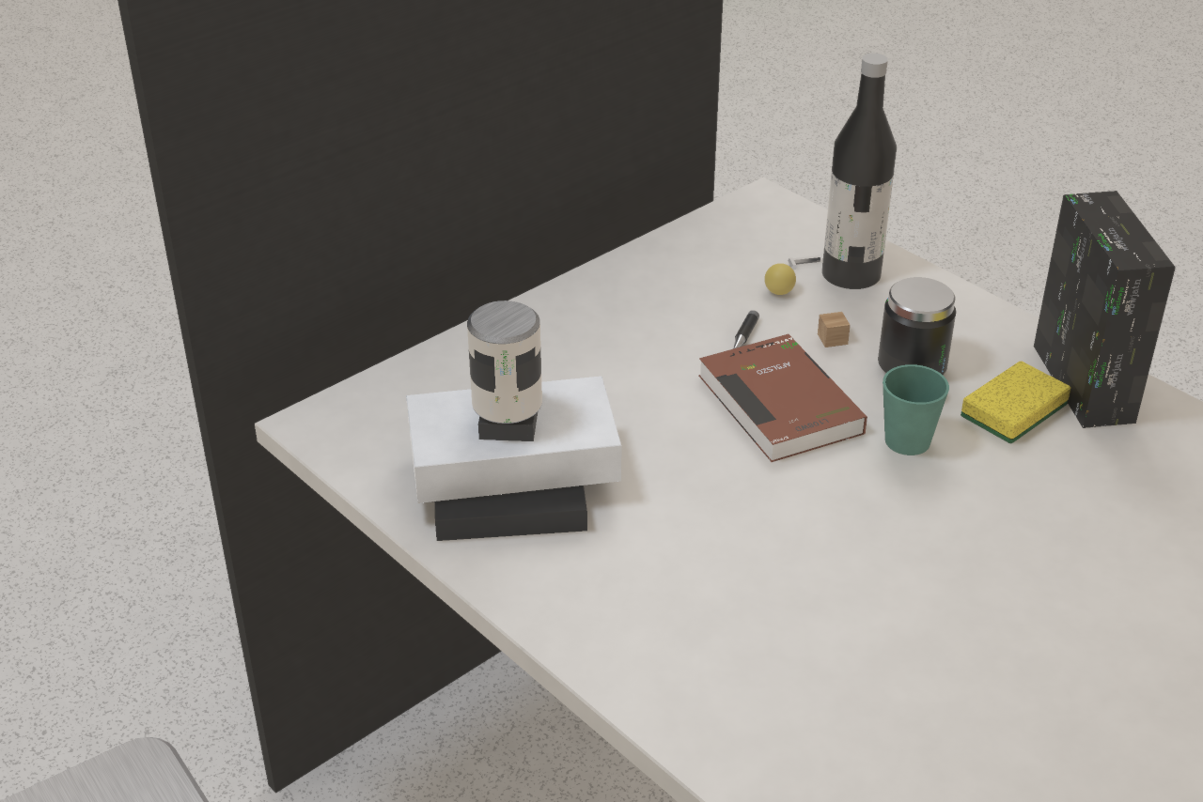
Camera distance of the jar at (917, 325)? Maybe 1.87 meters.
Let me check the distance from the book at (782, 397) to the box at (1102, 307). About 0.36 meters.
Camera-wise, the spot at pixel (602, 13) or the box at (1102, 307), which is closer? The box at (1102, 307) is nearer the lens.
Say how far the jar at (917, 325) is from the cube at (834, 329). About 0.13 meters apart.
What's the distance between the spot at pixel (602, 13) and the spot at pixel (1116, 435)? Best guess: 0.83 meters.
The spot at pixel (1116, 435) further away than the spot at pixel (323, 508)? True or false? false
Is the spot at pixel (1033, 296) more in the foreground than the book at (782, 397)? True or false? false
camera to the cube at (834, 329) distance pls The cube at (834, 329) sits about 1.97 meters away.
